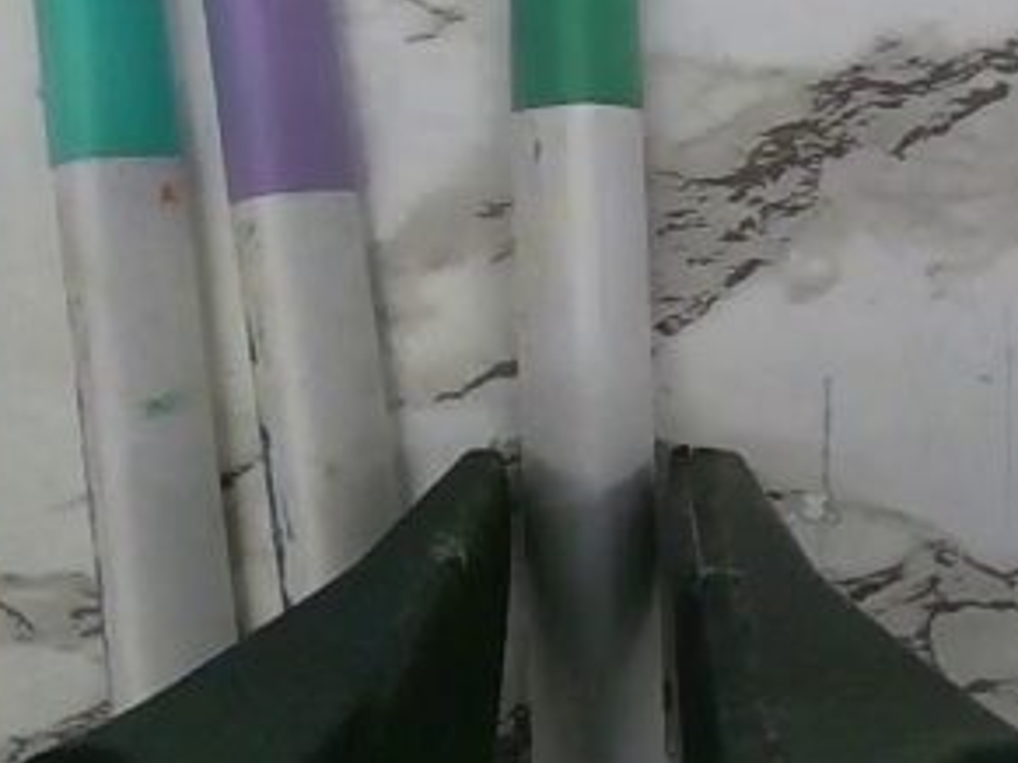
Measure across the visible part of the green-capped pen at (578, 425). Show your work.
Physical size ≈ 1.3 cm
Edge pixels: (521, 427), (654, 423)
Size in the image = √((654 - 521)² + (427 - 423)²) = 133 px
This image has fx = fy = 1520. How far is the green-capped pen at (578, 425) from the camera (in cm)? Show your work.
Depth = focal length · physical size / size in the image = 1520 · 1.3 / 133 = 14.9 cm
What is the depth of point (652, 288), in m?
0.15
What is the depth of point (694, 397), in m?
0.15
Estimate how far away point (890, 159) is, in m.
0.15
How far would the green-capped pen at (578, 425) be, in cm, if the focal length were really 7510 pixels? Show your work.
Depth = focal length · physical size / size in the image = 7510 · 1.3 / 133 = 73.4 cm
